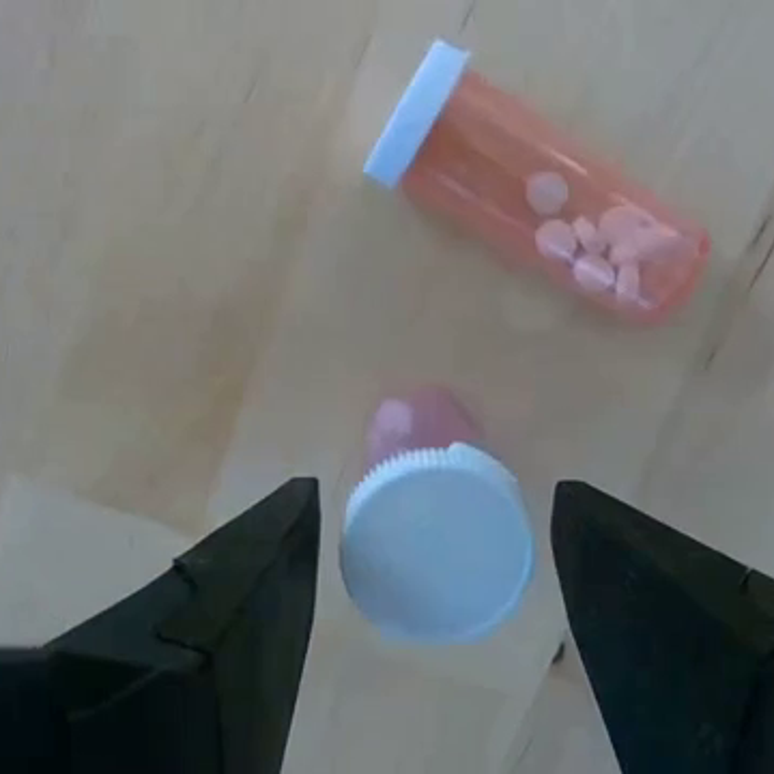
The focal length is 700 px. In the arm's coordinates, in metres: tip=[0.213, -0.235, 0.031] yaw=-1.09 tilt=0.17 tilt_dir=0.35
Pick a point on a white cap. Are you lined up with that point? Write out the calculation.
White cap: at (435, 527)
Where the gripper would land: (449, 514)
Offset right in the image: about -0.003 m
Offset up in the image: about 0.003 m
Image right, in the arm's axes = (cos(yaw), sin(yaw)) = (cos(-1.09), sin(-1.09)) = (0.462, -0.887)
Image up, in the arm's axes = (-sin(yaw), cos(yaw)) = (0.887, 0.462)
Move = offset right * image right + offset up * image up = -0.003 * (0.462, -0.887) + 0.003 * (0.887, 0.462) = (0.001, 0.004) m
New position = tip + move = (0.213, -0.235) + (0.001, 0.004) = (0.214, -0.231) m
Distance to move = sqrt(0.001^2 + 0.004^2) = 0.004 m
Lined up (within 0.02 m)? 0.004 < 0.02, so yes
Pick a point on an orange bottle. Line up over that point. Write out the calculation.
Orange bottle: at (478, 160)
Where the gripper would land: (449, 514)
Offset right in the image: about 0.011 m
Offset up in the image: about 0.060 m
Image right, in the arm's axes = (cos(yaw), sin(yaw)) = (cos(-1.09), sin(-1.09)) = (0.462, -0.887)
Image up, in the arm's axes = (-sin(yaw), cos(yaw)) = (0.887, 0.462)
Move = offset right * image right + offset up * image up = 0.011 * (0.462, -0.887) + 0.060 * (0.887, 0.462) = (0.058, 0.018) m
New position = tip + move = (0.213, -0.235) + (0.058, 0.018) = (0.271, -0.217) m
Distance to move = sqrt(0.058^2 + 0.018^2) = 0.061 m
Lined up already (within 0.02 m)? 0.061 >= 0.02, so no
